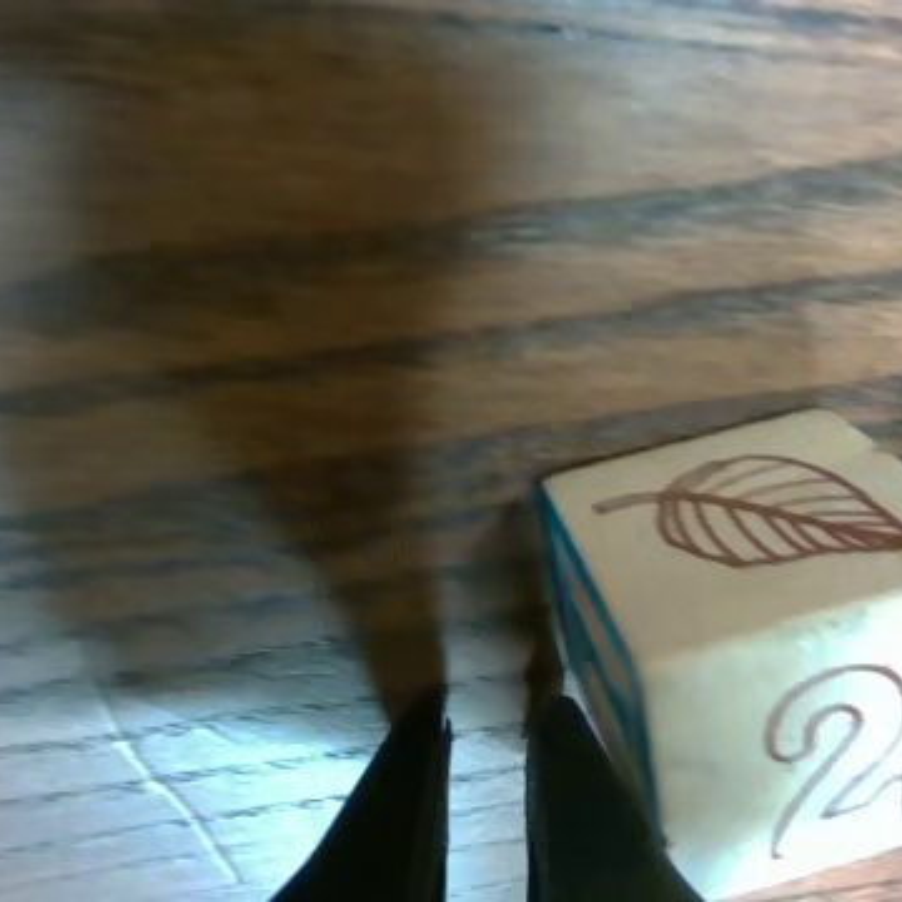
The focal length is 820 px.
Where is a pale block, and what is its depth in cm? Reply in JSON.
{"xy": [790, 597], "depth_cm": 6.1}
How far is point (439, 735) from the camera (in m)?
0.087
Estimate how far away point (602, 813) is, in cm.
6.7
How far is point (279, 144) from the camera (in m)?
0.065
